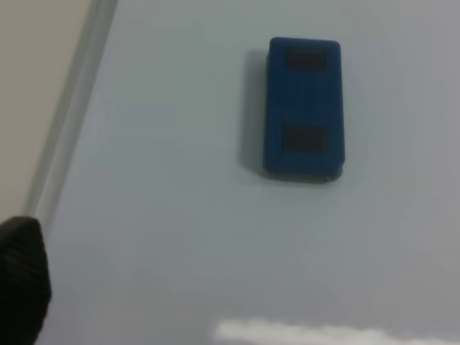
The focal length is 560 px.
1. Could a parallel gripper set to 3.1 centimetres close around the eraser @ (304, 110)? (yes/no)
no
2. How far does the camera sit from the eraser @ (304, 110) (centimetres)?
38.0 centimetres
